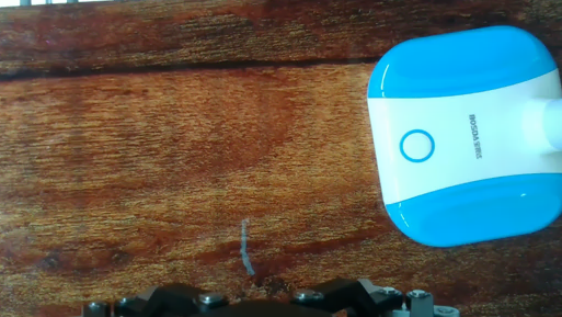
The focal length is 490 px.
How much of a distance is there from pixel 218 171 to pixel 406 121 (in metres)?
0.163

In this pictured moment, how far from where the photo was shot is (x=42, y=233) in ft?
1.373

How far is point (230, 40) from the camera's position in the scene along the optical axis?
1.391 ft

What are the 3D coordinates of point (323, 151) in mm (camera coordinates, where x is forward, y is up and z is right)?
(430, 6, 37)

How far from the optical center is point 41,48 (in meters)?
0.416

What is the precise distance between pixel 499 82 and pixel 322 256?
20.3 centimetres

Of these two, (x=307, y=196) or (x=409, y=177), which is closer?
(x=409, y=177)

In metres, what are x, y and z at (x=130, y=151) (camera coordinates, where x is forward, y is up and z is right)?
(0.421, 0.006, -0.129)

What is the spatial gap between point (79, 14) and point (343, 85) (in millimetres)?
234

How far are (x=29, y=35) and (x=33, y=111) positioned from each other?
6.4cm

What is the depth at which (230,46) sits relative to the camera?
42.4cm

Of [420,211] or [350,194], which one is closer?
[420,211]

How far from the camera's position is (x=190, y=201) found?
0.424m

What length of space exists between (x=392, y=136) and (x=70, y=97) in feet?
0.895

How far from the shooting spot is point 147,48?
1.379 ft

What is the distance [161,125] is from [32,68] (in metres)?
0.119

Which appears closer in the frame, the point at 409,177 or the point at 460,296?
the point at 409,177

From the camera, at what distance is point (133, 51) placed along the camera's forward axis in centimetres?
42.0

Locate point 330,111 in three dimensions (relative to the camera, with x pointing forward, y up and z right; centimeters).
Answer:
(42.9, 4.1, 4.3)

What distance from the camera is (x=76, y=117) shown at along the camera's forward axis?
418 mm

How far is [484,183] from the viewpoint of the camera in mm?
402
